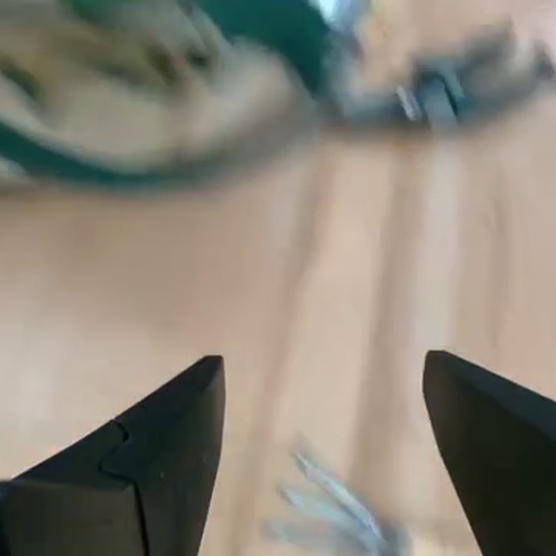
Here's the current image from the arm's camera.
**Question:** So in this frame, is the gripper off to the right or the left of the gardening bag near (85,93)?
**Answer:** Right

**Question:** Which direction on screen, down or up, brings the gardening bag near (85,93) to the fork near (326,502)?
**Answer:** Down

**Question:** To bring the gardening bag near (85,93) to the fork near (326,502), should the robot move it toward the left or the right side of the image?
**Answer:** Right

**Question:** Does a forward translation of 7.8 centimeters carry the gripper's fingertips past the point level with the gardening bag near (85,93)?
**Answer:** No

